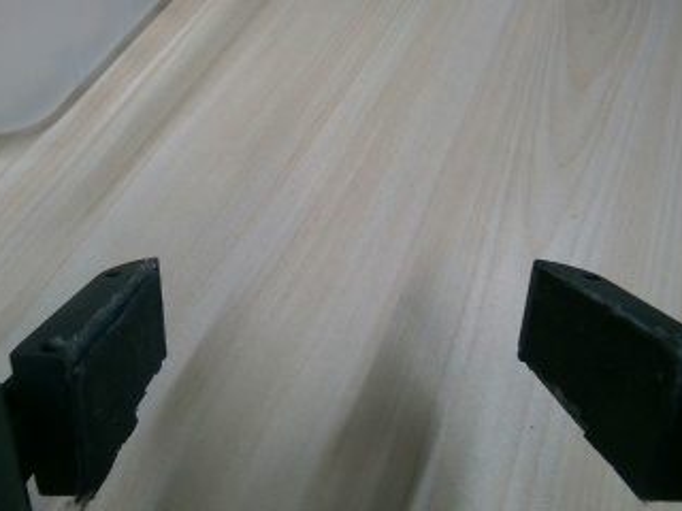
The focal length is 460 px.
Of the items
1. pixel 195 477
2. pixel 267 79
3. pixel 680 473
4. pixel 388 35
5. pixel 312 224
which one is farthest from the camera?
pixel 388 35

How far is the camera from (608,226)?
164 millimetres

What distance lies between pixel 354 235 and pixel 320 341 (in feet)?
0.12

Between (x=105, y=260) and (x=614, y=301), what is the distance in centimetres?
11.8

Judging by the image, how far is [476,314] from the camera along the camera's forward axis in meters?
0.14

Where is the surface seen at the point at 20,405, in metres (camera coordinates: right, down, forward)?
(-0.041, 0.019, 0.055)

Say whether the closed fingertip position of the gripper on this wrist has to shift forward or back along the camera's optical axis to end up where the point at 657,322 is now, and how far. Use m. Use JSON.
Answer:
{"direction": "back", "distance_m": 0.053}

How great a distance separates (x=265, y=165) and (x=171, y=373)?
7.0 cm

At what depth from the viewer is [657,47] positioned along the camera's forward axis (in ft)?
0.70

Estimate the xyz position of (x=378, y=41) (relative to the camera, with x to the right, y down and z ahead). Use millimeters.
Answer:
(14, -83, 182)

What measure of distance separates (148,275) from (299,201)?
0.07 meters

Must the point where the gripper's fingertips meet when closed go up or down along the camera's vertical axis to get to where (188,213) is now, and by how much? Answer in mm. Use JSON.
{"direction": "up", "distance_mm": 20}

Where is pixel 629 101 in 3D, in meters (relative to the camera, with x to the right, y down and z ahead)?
(0.115, -0.062, 0.195)

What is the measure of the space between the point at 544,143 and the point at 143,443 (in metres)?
0.16

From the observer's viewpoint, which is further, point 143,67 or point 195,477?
point 143,67

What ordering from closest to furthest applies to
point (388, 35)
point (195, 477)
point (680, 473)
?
point (680, 473) → point (195, 477) → point (388, 35)

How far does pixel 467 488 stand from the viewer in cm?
11.9

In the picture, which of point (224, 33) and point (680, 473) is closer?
point (680, 473)

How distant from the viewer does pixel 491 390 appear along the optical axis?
0.430 feet

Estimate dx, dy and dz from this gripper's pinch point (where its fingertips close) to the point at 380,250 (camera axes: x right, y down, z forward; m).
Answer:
(0.012, -0.009, 0.029)

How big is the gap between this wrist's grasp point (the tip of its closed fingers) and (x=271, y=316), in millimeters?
25

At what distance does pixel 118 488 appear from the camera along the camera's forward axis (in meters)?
0.10

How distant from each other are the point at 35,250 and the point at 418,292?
11.0cm

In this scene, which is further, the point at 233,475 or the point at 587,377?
the point at 233,475

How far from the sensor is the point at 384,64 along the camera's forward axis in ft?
0.58

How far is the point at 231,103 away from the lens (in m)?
0.15

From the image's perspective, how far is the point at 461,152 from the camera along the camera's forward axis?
166 millimetres
